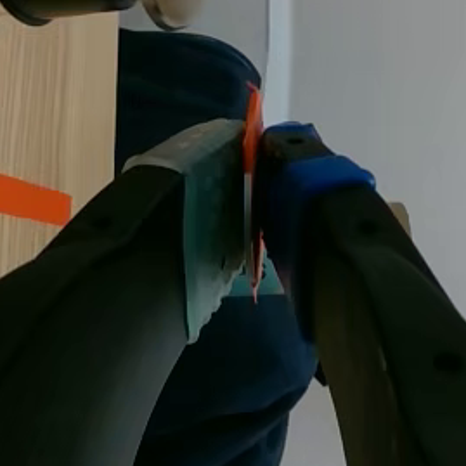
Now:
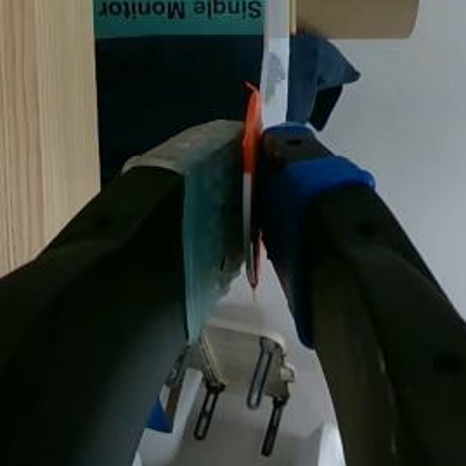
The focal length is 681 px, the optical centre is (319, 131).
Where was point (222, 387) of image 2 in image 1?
out of view
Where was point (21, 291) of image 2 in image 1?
on the gripper
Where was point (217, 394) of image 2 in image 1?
out of view
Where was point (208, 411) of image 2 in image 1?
out of view
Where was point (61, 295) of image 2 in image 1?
on the gripper
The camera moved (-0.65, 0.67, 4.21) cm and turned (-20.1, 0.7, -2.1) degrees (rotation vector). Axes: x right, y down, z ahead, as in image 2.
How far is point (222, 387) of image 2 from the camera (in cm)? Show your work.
In image 1: out of view, so can't triangulate
Depth ≈ 228.2 cm
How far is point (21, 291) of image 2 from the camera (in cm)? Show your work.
In image 1: it moves with the camera, so can't triangulate
Depth ≈ 7.2 cm
